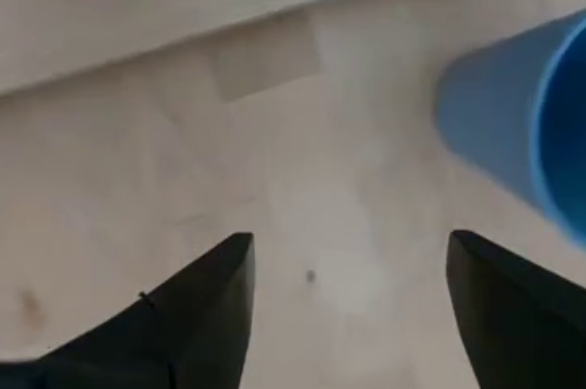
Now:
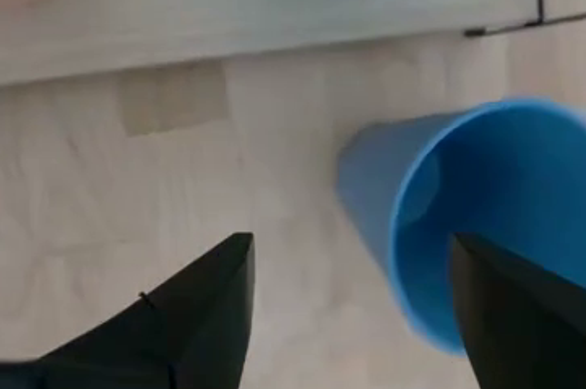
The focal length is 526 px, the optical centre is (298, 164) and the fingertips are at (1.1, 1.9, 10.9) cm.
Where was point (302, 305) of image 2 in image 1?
[416, 245]
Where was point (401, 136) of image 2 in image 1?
[514, 51]
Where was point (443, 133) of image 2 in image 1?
[575, 33]
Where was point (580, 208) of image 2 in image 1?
out of view
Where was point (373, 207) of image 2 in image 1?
[497, 130]
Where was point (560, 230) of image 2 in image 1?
out of view
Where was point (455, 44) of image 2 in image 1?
out of view
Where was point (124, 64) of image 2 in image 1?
[212, 26]
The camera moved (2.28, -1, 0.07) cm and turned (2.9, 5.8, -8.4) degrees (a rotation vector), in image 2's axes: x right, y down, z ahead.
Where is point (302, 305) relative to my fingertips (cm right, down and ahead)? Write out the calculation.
Match in image 1: (416, 245)
Lens distortion: small
With the camera's turn undone = (416, 245) rotated by (-2.9, -5.8, 8.4) degrees = (347, 283)
Shift in x = 347 − 302 = 45 px
Pixels from centre = 347 − 298 = 49 px
Depth = (focal length × move right − pixels from centre × move ahead) ÷ shift = (526 × 2.28 − 49 × 0.07) ÷ 45 = (1199.28 − 3.43) ÷ 45 = 1195.85 ÷ 45 = 26.6 cm
Right of the camera = (x − centre x) × depth ÷ focal length = (302 − 298) × 26.6 ÷ 526 = 0.2 cm
Down from the camera = (y − centre y) × depth ÷ focal length = (305 − 164) × 26.6 ÷ 526 = 7.1 cm
Offset = (right, down, depth) − fingertips = (0.2, 7.1, 26.6) − (1.1, 1.9, 10.9) = (-0.9, 5.2, 15.7) cm
Between the fingers? no
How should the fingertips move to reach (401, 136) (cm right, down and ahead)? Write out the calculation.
Match in image 1: (514, 51)
Lens distortion: small
With the camera's turn undone = (514, 51) rotated by (-2.9, -5.8, 8.4) degrees = (464, 109)
Shift in x = 464 − 401 = 63 px
Pixels from centre = 464 − 298 = 166 px
Depth = (focal length × move right − pixels from centre × move ahead) ÷ shift = (526 × 2.28 − 166 × 0.07) ÷ 63 = (1199.28 − 11.62) ÷ 63 = 1187.66 ÷ 63 = 18.9 cm
Right of the camera = (x − centre x) × depth ÷ focal length = (401 − 298) × 18.9 ÷ 526 = 3.7 cm
Down from the camera = (y − centre y) × depth ÷ focal length = (136 − 164) × 18.9 ÷ 526 = -1.0 cm
Offset = (right, down, depth) − fingertips = (3.7, -1.0, 18.9) − (1.1, 1.9, 10.9) = (2.6, -2.9, 8.0) cm
Between the fingers? no
